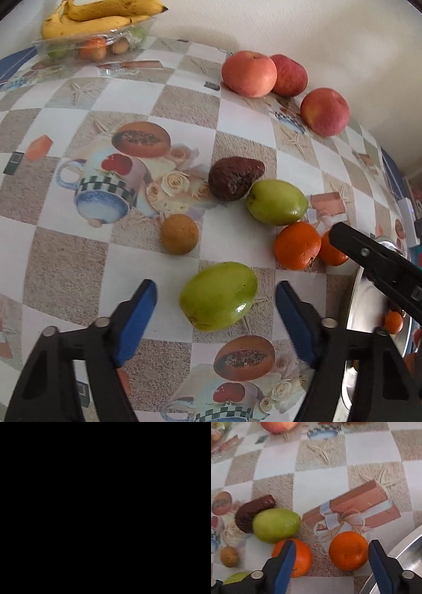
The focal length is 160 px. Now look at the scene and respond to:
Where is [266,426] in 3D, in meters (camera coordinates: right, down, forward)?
(-0.084, -0.130, 0.234)

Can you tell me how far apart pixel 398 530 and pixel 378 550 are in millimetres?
71

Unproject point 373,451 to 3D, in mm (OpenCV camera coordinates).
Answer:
(71, -71, 187)

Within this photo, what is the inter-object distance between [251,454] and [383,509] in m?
0.221

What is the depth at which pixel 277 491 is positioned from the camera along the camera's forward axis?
205mm

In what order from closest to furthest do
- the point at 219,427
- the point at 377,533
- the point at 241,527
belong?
the point at 377,533 < the point at 241,527 < the point at 219,427

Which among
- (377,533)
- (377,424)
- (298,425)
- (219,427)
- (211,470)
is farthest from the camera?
(219,427)

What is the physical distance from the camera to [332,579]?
15.4 cm

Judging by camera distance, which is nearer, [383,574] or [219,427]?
[383,574]

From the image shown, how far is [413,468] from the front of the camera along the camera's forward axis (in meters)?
0.162

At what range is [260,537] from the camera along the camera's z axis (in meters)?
0.161

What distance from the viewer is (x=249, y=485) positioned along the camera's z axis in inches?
8.88

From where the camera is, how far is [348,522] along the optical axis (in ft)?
0.551

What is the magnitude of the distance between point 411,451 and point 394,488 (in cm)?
6.1

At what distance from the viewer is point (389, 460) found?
0.574ft

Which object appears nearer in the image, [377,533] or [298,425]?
[377,533]

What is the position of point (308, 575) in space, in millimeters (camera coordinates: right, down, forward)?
(-9, 71, 162)

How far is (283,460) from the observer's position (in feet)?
0.726

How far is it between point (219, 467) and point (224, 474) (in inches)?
1.32

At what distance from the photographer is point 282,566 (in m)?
0.091

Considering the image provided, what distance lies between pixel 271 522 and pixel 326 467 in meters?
0.095

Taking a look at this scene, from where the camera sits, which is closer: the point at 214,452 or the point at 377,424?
the point at 377,424

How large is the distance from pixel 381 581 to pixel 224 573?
0.671 ft
